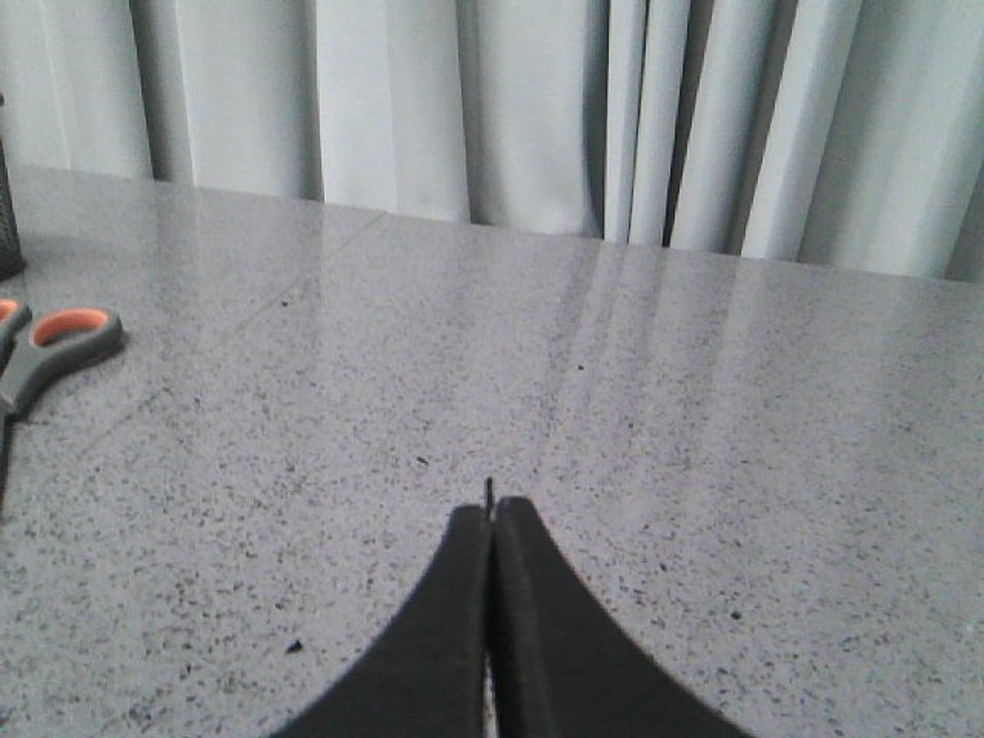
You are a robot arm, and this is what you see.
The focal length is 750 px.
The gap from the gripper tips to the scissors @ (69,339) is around 323 mm.
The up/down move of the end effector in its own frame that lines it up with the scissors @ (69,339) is 50 mm down.
